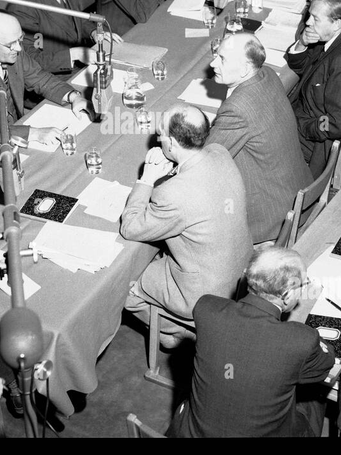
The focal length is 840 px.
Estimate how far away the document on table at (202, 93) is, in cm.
532.8
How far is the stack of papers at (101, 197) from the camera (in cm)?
440.6
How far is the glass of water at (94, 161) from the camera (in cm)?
459.4
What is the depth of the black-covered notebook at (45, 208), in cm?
435.2
